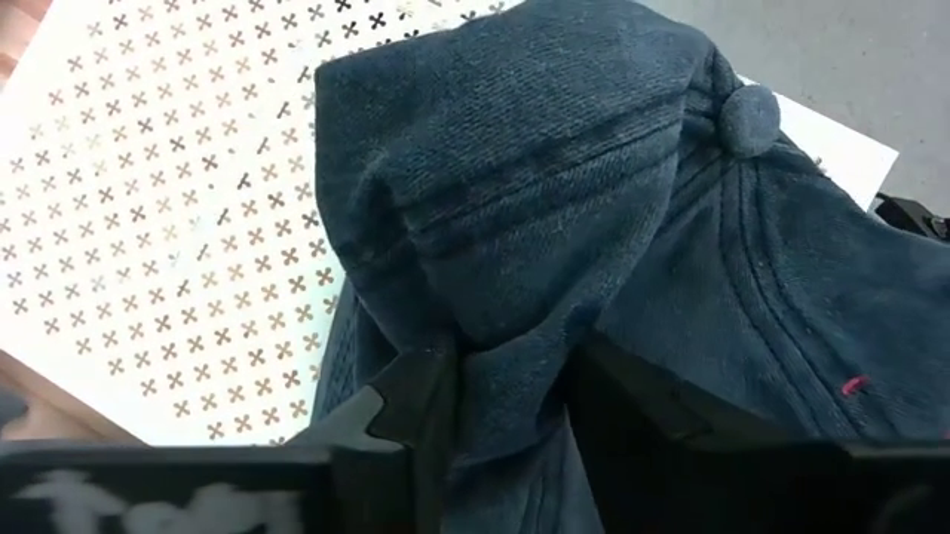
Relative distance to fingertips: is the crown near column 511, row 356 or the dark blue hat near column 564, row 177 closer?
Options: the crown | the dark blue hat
the crown
